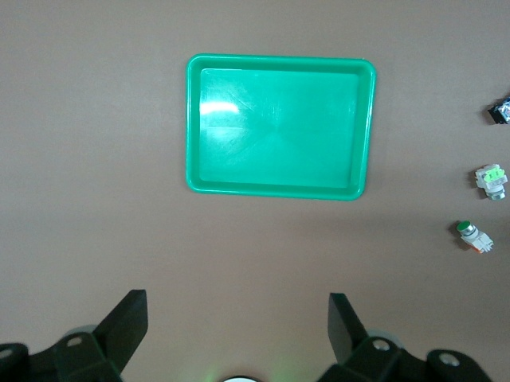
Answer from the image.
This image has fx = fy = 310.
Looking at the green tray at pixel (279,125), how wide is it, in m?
~0.334 metres
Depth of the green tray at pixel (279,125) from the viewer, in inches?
~23.1 inches
